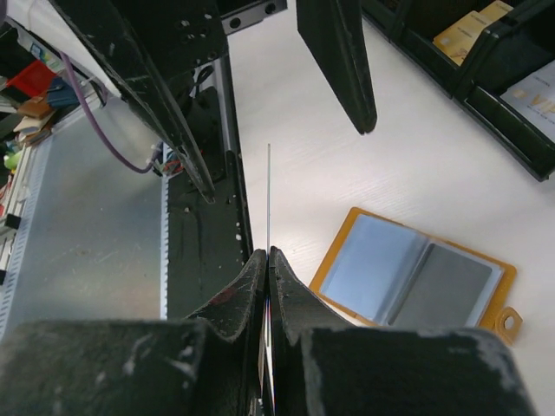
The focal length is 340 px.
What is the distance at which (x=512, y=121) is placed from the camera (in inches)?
11.53

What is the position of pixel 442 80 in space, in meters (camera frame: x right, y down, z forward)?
(0.172, -0.136, 0.351)

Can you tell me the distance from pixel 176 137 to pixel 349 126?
1.070ft

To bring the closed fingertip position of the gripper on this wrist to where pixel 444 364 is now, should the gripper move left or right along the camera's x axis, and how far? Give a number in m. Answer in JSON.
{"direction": "right", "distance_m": 0.019}

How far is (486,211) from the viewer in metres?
0.311

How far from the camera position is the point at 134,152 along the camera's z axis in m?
0.610

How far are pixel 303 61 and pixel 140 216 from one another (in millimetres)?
346

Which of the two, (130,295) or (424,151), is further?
(130,295)

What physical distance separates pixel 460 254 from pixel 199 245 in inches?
11.98

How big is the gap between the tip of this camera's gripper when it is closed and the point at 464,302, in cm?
21.5

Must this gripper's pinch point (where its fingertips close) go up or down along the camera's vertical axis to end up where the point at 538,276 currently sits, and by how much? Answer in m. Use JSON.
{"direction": "down", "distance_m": 0.034}

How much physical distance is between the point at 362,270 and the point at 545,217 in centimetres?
16.1

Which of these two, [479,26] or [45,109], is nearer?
[479,26]

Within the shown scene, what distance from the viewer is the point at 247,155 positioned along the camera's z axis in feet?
1.591

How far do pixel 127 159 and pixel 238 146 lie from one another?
241 millimetres

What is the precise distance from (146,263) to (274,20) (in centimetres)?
46.1

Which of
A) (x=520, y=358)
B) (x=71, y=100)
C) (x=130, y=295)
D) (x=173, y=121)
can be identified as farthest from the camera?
(x=71, y=100)

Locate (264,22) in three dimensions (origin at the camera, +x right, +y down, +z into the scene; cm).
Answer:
(-2.2, -33.7, 60.5)

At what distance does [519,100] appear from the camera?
33.1cm

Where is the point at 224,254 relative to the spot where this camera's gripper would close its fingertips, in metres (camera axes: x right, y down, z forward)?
(-0.063, 0.034, 0.277)

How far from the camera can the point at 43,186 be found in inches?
28.06

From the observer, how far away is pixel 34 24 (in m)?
0.366

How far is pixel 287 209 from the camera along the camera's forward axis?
0.415 meters

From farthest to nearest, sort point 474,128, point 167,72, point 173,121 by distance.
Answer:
point 474,128
point 167,72
point 173,121

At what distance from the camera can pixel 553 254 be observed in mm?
275

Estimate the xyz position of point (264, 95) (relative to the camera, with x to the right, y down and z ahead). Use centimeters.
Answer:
(-1.9, -17.7, 52.2)

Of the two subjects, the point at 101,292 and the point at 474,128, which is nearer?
the point at 474,128
